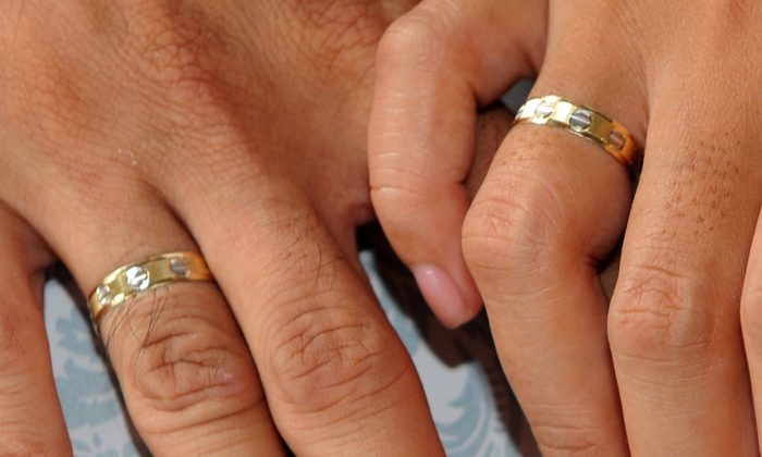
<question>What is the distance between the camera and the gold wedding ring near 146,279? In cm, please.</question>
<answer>Approximately 26.5 cm.</answer>
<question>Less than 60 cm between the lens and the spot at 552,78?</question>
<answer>Yes</answer>
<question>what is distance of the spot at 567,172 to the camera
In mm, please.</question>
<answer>Looks like 248 mm.</answer>
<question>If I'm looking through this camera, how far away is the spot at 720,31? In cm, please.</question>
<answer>The depth is 24.7 cm.</answer>
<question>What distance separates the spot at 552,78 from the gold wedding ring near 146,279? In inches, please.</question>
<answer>Approximately 2.9 in.</answer>
